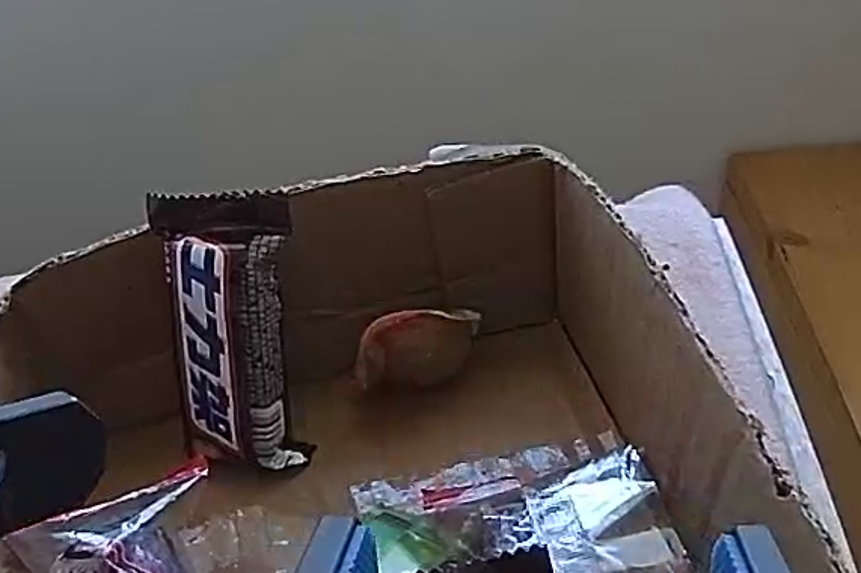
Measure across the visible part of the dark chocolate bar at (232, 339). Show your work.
Physical size: about 7.0 cm
Endpoints: (217, 195), (245, 465)
Apparent size = sqrt((245 - 217)^2 + (465 - 195)^2) = 271 px
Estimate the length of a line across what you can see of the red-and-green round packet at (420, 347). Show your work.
Physical size: about 3.6 cm
Endpoints: (354, 362), (475, 336)
Apparent size = sqrt((475 - 354)^2 + (362 - 336)^2) = 124 px
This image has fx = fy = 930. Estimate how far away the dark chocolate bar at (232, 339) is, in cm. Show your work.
Distance = focal length * physical size / apparent size = 930 * 7.0 / 271 = 24.0 cm
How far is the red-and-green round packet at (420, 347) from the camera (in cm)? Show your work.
Distance = focal length * physical size / apparent size = 930 * 3.6 / 124 = 27.0 cm
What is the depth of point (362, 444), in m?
0.252
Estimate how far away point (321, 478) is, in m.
0.243
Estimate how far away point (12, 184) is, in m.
0.704
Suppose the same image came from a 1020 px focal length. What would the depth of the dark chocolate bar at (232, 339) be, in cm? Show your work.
Distance = focal length * physical size / apparent size = 1020 * 7.0 / 271 = 26.3 cm
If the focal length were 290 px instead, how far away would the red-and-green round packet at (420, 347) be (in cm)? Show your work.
Distance = focal length * physical size / apparent size = 290 * 3.6 / 124 = 8.4 cm
